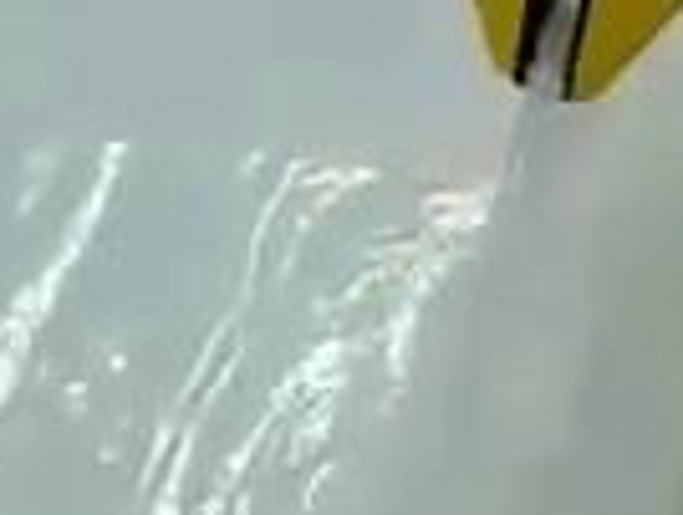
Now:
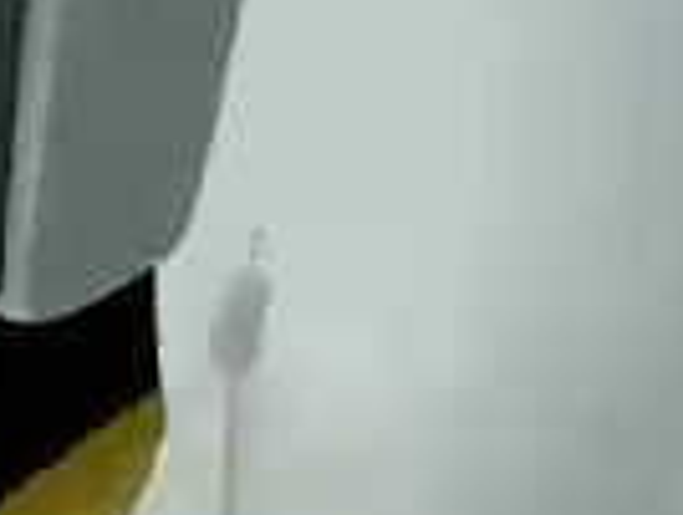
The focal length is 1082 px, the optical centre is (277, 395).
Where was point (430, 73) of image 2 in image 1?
out of view
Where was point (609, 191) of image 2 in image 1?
out of view
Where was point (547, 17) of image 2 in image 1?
out of view
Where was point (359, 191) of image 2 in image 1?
hidden
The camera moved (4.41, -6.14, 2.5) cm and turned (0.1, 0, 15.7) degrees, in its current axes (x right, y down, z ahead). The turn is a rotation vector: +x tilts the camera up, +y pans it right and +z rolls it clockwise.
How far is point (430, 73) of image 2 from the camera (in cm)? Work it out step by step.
Match in image 1: out of view, so can't triangulate
Estimated depth ≈ 24.4 cm
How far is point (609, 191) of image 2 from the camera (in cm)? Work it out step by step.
Match in image 1: out of view, so can't triangulate
Estimated depth ≈ 20.9 cm
